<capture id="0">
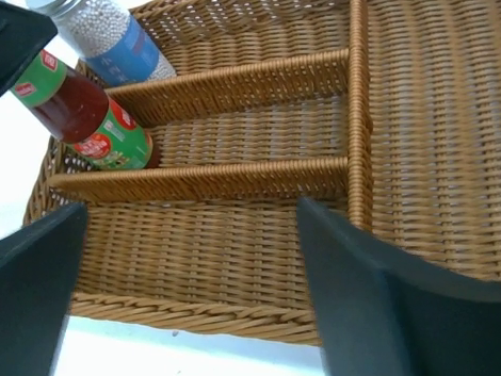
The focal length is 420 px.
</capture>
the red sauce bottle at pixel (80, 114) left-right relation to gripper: Left.
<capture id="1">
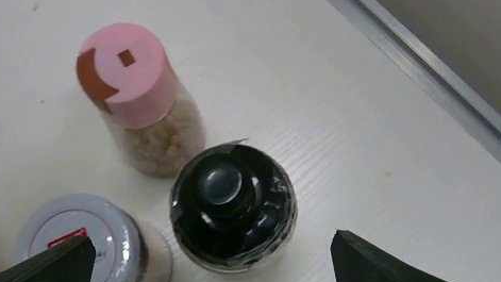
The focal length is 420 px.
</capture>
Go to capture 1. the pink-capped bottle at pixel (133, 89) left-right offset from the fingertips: Left: 40 mm.
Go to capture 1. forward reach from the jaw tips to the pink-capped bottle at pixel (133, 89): 90 mm.
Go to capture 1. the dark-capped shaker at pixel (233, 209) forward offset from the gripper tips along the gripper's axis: 25 mm.
